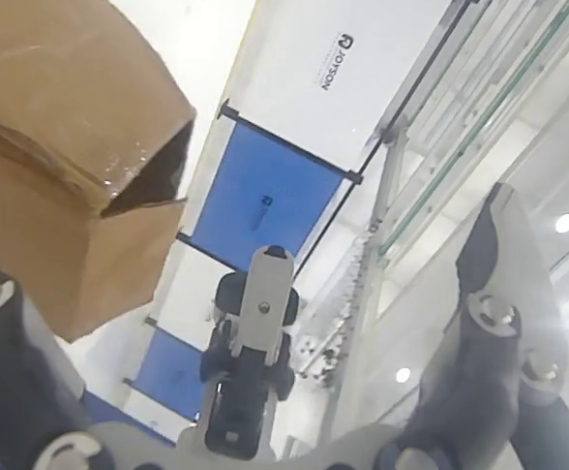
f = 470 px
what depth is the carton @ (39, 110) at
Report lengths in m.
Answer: The depth of the carton @ (39, 110) is 0.13 m.
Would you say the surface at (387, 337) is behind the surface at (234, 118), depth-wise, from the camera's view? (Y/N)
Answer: Y
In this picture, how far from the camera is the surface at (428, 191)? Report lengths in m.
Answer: The estimated depth of the surface at (428, 191) from the camera is 5.79 m.
